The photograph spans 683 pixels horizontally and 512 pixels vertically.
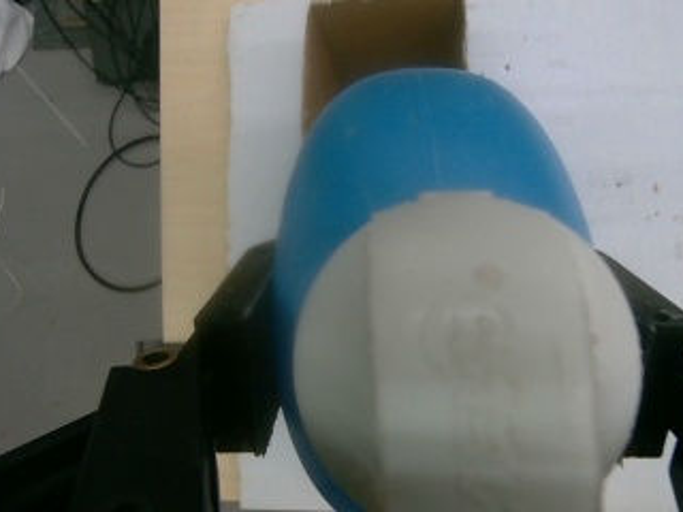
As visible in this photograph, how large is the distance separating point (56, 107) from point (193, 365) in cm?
149.1

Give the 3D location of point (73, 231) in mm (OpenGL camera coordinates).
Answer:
(-702, 64, -1271)

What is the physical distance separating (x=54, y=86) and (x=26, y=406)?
0.857 meters

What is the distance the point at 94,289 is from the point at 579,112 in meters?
1.222

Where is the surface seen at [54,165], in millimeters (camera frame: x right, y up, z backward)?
(-763, 242, -1291)

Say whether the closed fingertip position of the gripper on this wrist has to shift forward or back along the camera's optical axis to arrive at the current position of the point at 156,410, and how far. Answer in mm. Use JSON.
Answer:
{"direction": "back", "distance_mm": 48}

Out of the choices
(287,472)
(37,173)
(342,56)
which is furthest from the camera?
(37,173)

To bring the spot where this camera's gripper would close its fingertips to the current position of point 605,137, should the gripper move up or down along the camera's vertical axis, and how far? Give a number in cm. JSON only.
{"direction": "up", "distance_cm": 11.6}

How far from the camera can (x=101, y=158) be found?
4.151 ft

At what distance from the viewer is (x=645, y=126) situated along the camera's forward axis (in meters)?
0.397

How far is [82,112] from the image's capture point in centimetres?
128.3

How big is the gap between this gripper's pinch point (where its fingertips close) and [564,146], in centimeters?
36.8

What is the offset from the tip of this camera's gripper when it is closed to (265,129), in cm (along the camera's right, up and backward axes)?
(-9.3, 13.5, -35.9)

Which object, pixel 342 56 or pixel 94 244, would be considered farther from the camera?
pixel 94 244

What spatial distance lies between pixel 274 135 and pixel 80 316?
3.403 ft

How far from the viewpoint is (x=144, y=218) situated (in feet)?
4.053

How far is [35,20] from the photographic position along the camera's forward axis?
1.325 meters

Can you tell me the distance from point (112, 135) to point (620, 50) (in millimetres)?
1221

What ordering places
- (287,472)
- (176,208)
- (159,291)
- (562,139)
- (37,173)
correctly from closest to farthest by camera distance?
(562,139), (287,472), (176,208), (159,291), (37,173)

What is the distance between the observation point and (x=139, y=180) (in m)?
1.243

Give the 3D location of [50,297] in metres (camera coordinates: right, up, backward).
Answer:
(-0.766, -0.110, -1.277)

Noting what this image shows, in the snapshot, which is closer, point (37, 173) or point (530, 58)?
point (530, 58)

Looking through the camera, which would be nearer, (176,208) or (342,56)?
(342,56)

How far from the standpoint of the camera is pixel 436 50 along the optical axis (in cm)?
33.5

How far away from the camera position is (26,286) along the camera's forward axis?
1.293m

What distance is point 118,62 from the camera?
1236 mm

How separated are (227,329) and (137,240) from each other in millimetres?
1267
